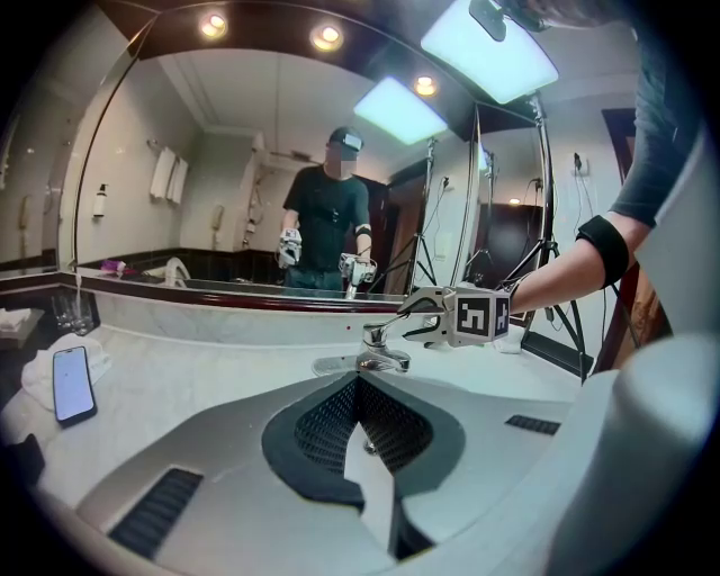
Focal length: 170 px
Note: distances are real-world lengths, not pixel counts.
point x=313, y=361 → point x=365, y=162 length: 1954 millimeters
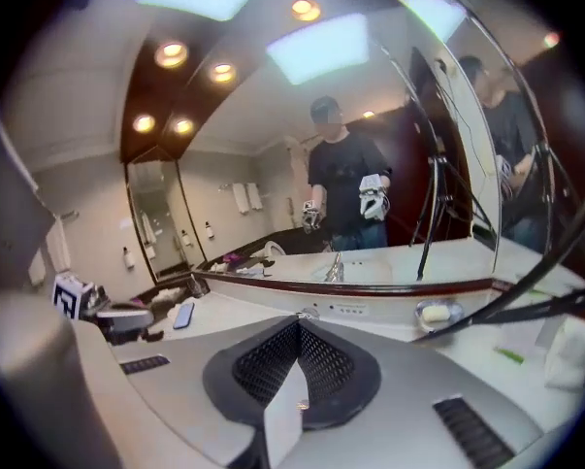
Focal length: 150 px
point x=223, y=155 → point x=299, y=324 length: 1983 millimeters
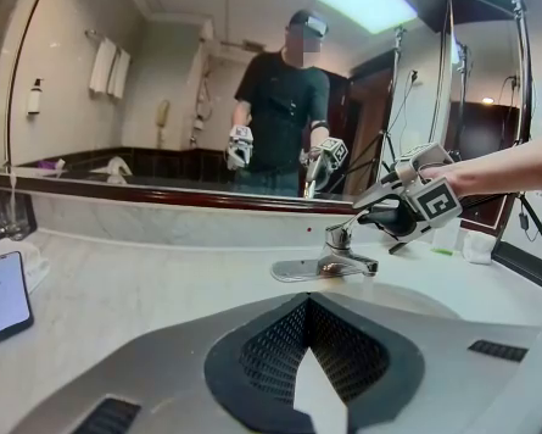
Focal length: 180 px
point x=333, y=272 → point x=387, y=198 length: 209 millimeters
